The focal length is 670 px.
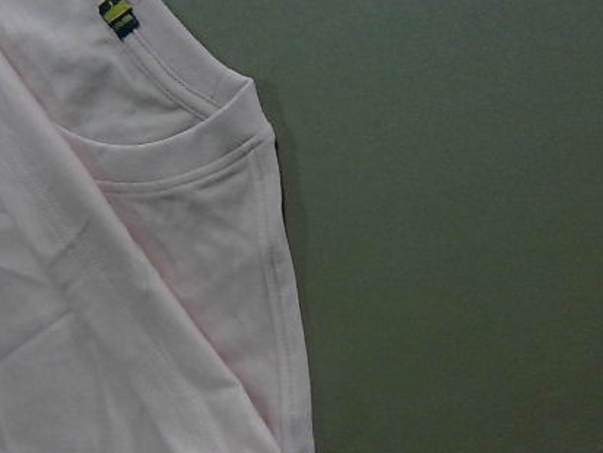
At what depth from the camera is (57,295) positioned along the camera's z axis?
0.295 m

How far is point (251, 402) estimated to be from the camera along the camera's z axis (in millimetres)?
281

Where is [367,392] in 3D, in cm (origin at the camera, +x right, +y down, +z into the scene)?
(2.6, 6.5, 27.0)

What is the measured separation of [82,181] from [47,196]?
0.059 feet

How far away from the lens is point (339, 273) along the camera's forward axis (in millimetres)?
268

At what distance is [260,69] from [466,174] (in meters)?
0.090

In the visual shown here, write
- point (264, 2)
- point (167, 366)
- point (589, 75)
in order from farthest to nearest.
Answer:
point (167, 366) → point (264, 2) → point (589, 75)

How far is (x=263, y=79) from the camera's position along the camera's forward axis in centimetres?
26.7

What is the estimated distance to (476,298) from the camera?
0.844 ft

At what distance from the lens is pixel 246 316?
27.8cm

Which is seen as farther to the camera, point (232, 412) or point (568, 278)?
point (232, 412)

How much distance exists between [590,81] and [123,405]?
0.745 ft

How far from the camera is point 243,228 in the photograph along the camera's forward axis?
274 millimetres

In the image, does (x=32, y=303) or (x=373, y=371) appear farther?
(x=32, y=303)

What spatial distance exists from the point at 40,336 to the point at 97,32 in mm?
135

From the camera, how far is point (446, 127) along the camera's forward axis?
0.253 metres

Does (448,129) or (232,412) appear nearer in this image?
(448,129)

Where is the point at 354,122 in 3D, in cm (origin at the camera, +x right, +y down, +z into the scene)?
(2.0, -4.0, 26.1)

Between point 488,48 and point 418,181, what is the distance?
0.055m

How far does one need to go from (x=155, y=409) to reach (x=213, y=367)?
0.033 m

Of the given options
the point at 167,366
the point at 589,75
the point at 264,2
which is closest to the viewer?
the point at 589,75

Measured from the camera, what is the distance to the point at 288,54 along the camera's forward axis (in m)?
0.264

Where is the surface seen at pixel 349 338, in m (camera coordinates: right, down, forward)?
(0.019, 0.044, 0.270)
